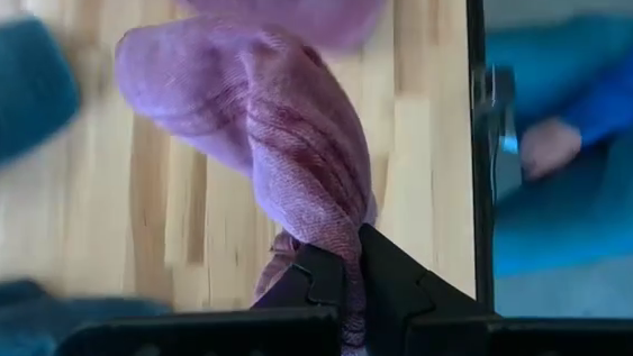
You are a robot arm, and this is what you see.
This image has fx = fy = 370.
Q1. Let me know the depth of the surface at (344, 78). Give it in centimeters. Digits only.
A1. 45.2

Q2. Kindly provide the distance between the surface at (476, 37) and the surface at (14, 46). Give it in centimeters. Digits only.
A2. 54.8

Q3. What's the front-to-back distance from the surface at (342, 169) to the surface at (160, 197), relative to the camera, in centimeters? Digits only.
A3. 31.6

Q4. What's the length of the vector from the surface at (107, 23) to the surface at (160, 197), in centimeters? Digits only.
A4. 22.2

Q5. From where this photo was taken, how far away is the surface at (14, 46), in centimeters? Digits only.
A5. 40.4

